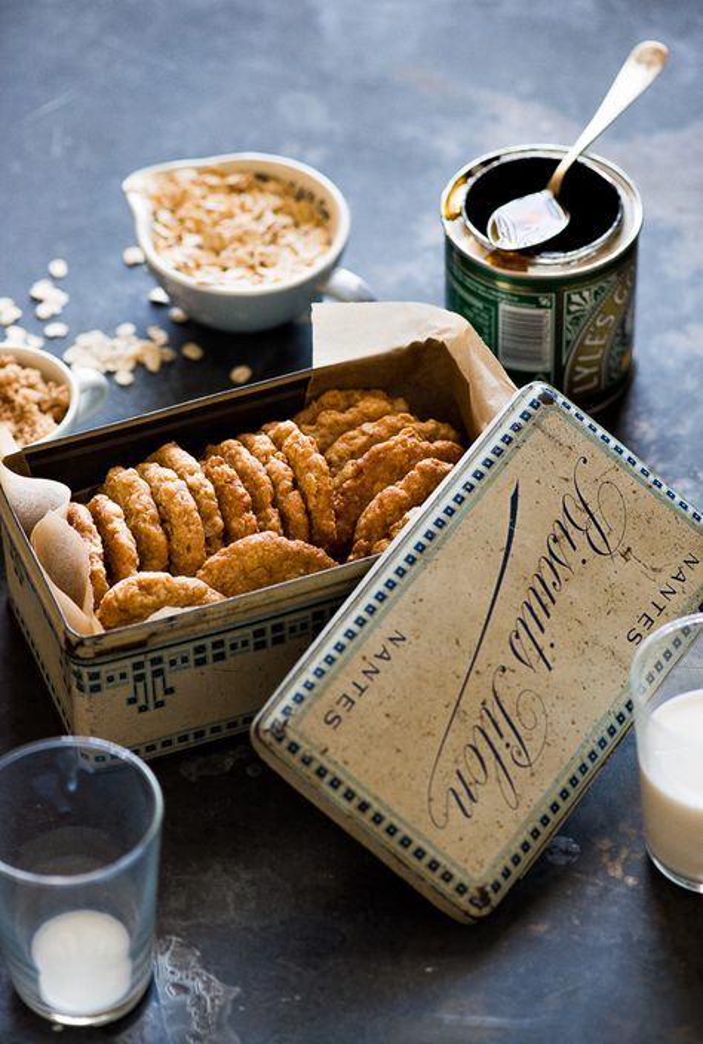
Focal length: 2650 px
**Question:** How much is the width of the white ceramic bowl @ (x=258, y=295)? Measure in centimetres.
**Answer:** Best guess: 11 centimetres.

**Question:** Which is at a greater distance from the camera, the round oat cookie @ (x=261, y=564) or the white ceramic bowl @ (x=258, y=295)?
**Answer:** The white ceramic bowl.

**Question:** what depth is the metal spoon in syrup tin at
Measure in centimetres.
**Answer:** Estimated at 112 centimetres.

